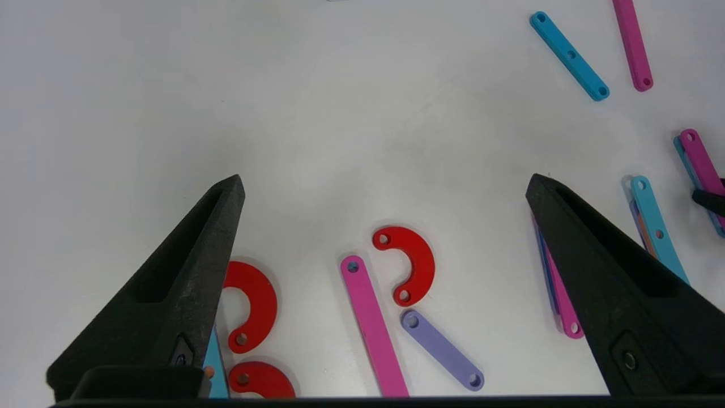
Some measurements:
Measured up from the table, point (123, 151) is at 0 mm.
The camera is 310 mm above the table.
